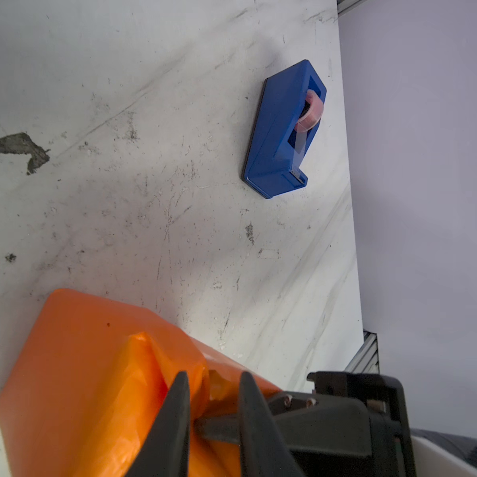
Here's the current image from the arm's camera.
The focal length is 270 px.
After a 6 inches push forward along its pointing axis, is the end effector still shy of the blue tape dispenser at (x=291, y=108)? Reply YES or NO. YES
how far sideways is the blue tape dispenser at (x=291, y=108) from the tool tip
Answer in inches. 3.6 inches right
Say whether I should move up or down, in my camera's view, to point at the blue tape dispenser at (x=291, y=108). up
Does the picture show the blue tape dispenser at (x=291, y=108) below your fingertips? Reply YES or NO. NO
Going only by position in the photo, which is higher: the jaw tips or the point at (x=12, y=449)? the jaw tips
